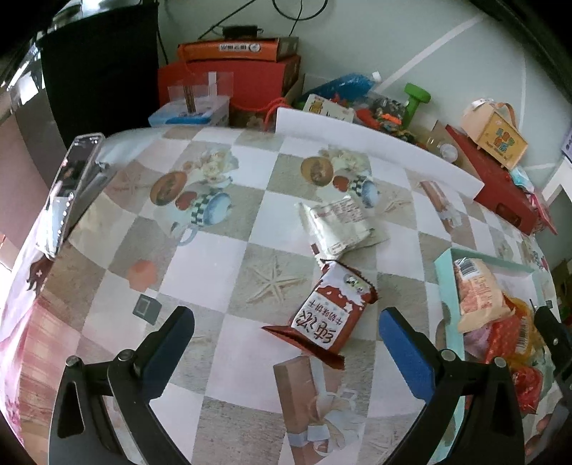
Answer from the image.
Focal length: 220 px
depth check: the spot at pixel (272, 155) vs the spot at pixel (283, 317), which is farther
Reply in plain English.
Of the pair the spot at pixel (272, 155) and the spot at pixel (283, 317), the one farther out is the spot at pixel (272, 155).
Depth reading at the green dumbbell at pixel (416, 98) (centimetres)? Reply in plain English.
In this image, the depth of the green dumbbell at pixel (416, 98) is roughly 38.6 centimetres.
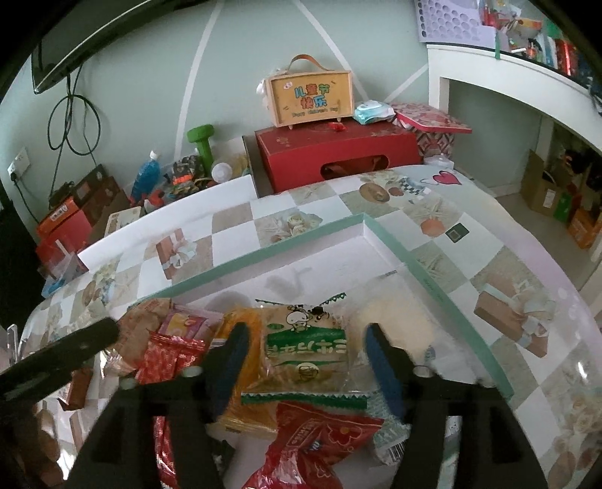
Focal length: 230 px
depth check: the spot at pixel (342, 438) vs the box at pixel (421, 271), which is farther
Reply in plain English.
Of the pair the spot at pixel (342, 438) and the box at pixel (421, 271), the one farther out is the box at pixel (421, 271).
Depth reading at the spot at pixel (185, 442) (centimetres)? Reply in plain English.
In this image, the depth of the spot at pixel (185, 442) is roughly 4.1 centimetres.
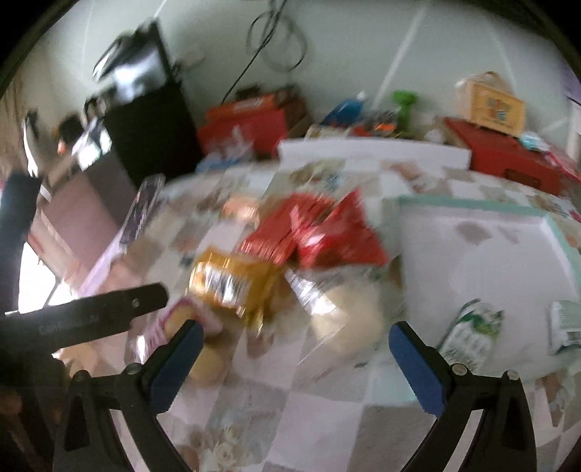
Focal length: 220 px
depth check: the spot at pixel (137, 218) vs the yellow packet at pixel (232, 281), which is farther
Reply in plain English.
Of the pair the spot at pixel (137, 218) and the yellow packet at pixel (232, 281), the one farther out is the spot at pixel (137, 218).
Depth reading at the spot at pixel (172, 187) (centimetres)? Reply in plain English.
In this image, the depth of the spot at pixel (172, 187) is roughly 50.4 centimetres.
